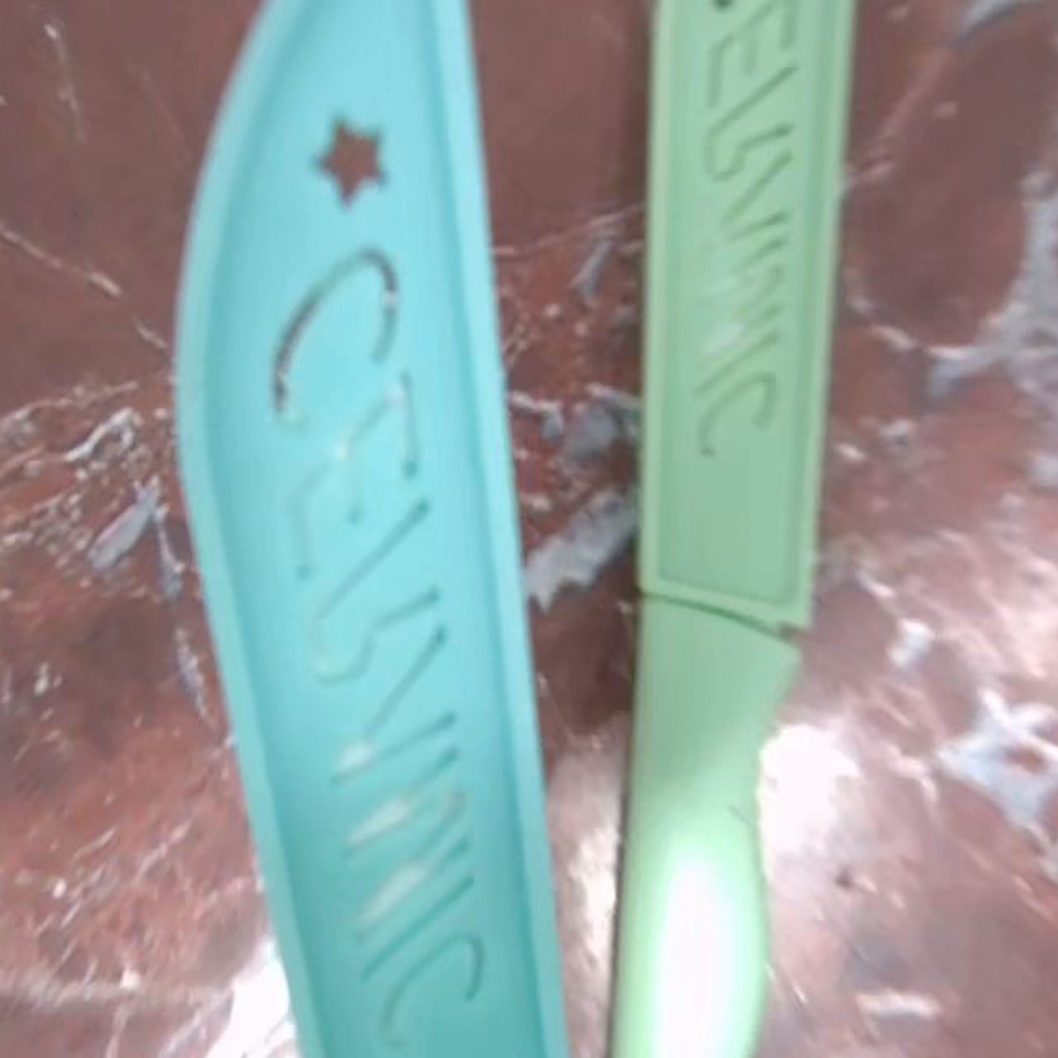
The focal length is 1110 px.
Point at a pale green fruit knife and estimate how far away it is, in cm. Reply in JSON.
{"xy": [755, 9], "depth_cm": 11.2}
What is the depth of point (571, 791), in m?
0.144
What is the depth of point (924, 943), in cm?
14.6
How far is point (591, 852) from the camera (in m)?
0.147
